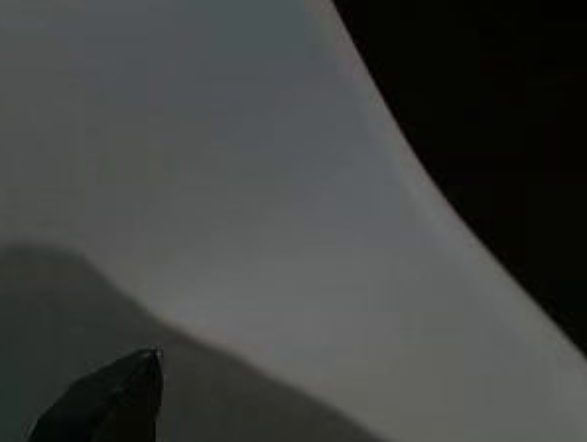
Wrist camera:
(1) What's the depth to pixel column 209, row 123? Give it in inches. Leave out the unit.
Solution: 16.7
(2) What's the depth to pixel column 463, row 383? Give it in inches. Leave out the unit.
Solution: 14.1
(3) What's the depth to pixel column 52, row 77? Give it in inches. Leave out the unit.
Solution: 16.0
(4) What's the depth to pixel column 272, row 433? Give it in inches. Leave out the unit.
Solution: 11.7
